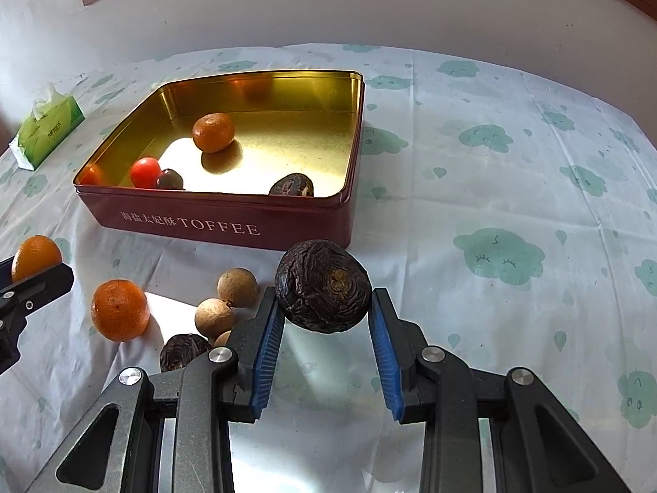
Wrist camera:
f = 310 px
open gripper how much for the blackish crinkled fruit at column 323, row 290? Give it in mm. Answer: I'd say 37 millimetres.
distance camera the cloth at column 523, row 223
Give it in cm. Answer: The camera is 20.5 centimetres from the cloth at column 523, row 223.
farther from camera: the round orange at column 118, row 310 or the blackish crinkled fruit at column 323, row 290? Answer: My answer is the round orange.
